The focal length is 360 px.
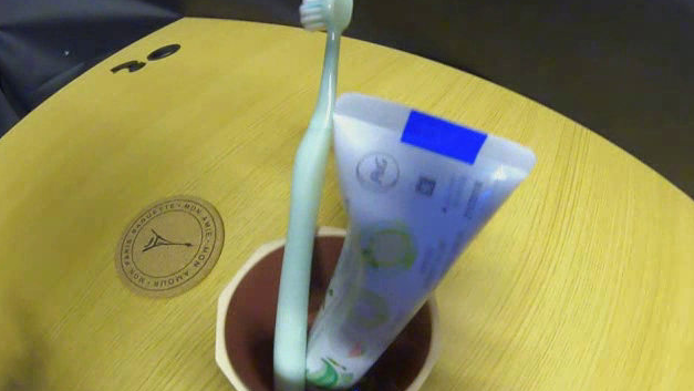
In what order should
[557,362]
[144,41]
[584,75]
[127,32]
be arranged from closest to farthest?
[557,362] → [584,75] → [144,41] → [127,32]

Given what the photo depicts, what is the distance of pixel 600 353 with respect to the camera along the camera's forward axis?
17.6 centimetres

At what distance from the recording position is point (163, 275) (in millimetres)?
222

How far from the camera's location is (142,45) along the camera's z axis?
0.530 m

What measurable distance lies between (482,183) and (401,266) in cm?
3.2

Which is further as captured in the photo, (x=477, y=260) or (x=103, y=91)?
(x=103, y=91)

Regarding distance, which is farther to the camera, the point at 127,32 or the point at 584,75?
the point at 127,32

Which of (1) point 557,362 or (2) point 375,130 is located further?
(1) point 557,362

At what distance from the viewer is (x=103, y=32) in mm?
591

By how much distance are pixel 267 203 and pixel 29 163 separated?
0.369 m

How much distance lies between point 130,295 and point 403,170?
22.7 centimetres

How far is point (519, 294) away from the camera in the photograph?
0.209 m

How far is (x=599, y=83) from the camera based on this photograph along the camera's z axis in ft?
0.899

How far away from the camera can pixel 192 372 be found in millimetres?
176

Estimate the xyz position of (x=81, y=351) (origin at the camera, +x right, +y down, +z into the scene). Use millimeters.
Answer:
(-192, 118, 178)

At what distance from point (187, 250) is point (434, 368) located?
191mm

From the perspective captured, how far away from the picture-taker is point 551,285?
21.3cm

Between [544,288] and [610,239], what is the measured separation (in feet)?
0.314

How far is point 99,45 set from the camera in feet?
2.045

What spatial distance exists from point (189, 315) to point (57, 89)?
903mm

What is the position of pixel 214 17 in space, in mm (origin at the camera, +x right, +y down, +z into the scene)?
(-235, -393, 558)

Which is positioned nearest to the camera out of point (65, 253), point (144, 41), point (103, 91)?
point (65, 253)

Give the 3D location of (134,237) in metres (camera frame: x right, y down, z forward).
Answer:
(-0.169, 0.032, 0.245)
